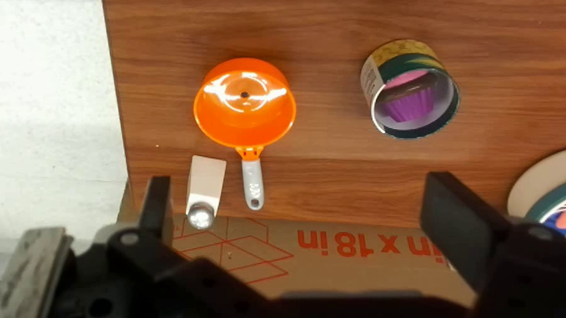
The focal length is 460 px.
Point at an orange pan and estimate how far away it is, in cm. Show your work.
Location: (243, 101)
Edges: (225, 145), (295, 102)
Apparent size = √((295 − 225)² + (145 − 102)²) = 82 px
Real size ≈ 7.7 cm
Depth = focal length × real size ÷ apparent size = 460 × 7.7 ÷ 82 = 43.2 cm
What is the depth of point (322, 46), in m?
0.40
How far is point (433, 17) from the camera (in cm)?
37.8
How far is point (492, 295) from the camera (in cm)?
8.7
